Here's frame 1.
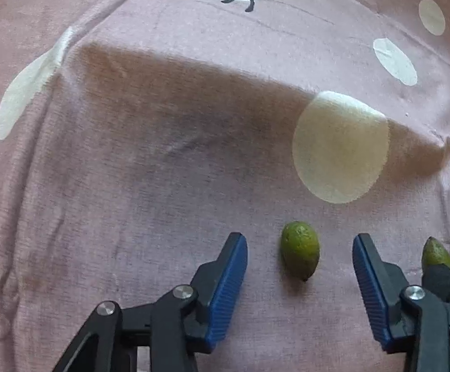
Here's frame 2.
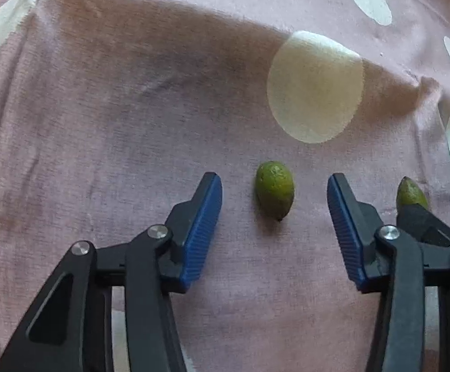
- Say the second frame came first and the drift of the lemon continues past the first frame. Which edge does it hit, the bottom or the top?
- The bottom
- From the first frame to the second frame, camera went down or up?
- Down
